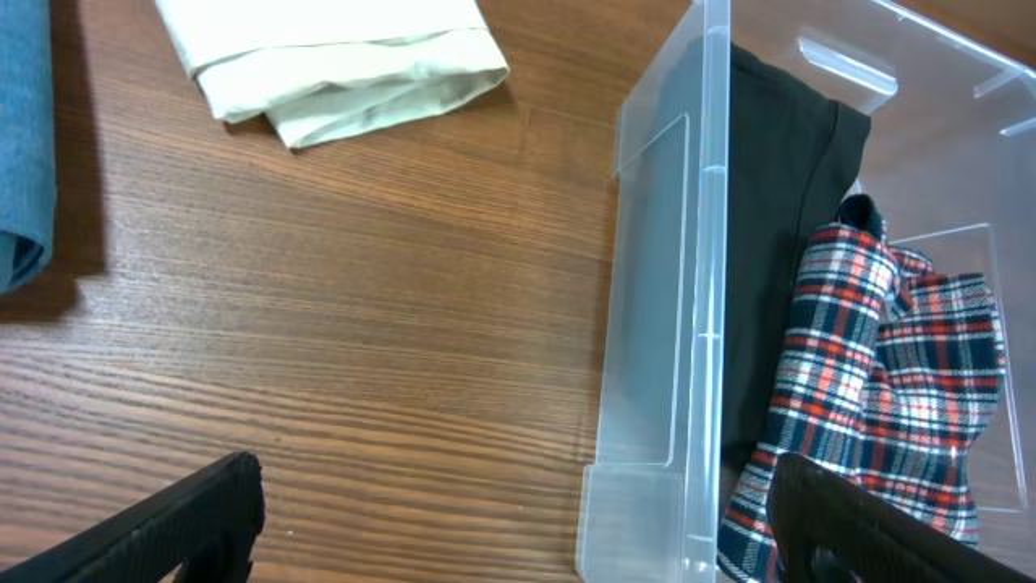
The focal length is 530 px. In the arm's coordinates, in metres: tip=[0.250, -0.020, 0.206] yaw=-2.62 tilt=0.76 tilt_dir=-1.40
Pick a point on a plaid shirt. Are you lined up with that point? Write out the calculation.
Plaid shirt: pixel (876, 373)
Going straight down, the gripper lands at: (398, 439)
Gap right in the image ≈ 0.300 m
Gap up in the image ≈ 0.042 m
Image right, in the arm's axes = (cos(yaw), sin(yaw)) = (cos(-2.62), sin(-2.62)) = (-0.867, -0.498)
Image up, in the arm's axes = (-sin(yaw), cos(yaw)) = (0.498, -0.867)
Move = gap right * image right + gap up * image up = 0.300 * (-0.867, -0.498) + 0.042 * (0.498, -0.867) = (-0.239, -0.186) m
New position = tip + move = (0.250, -0.020) + (-0.239, -0.186) = (0.011, -0.206) m
Distance to move = sqrt((-0.239)^2 + (-0.186)^2) = 0.303 m
Lined up (within 0.02 m)? 0.303 >= 0.02, so no
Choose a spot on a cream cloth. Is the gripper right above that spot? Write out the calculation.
Cream cloth: pixel (332, 59)
Going straight down, the gripper lands at: (398, 439)
Gap right in the image ≈ -0.053 m
Gap up in the image ≈ 0.208 m
Image right, in the arm's axes = (cos(yaw), sin(yaw)) = (cos(-2.62), sin(-2.62)) = (-0.867, -0.498)
Image up, in the arm's axes = (-sin(yaw), cos(yaw)) = (0.498, -0.867)
Move = gap right * image right + gap up * image up = -0.053 * (-0.867, -0.498) + 0.208 * (0.498, -0.867) = (0.150, -0.154) m
New position = tip + move = (0.250, -0.020) + (0.150, -0.154) = (0.400, -0.174) m
Distance to move = sqrt(0.150^2 + (-0.154)^2) = 0.215 m
Lined up (within 0.02 m)? 0.215 >= 0.02, so no
